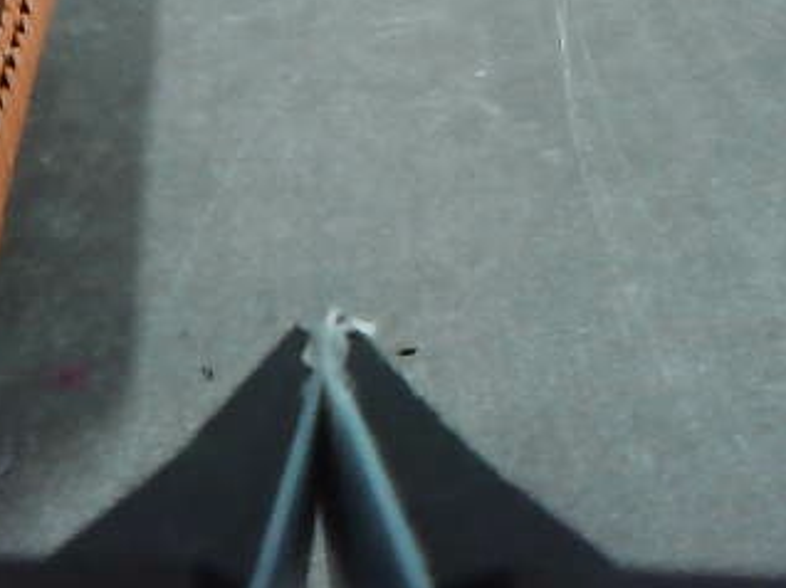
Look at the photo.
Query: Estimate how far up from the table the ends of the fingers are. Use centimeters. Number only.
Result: 11.9
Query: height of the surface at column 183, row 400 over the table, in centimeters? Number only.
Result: 0.0
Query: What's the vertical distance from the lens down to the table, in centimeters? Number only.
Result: 21.6
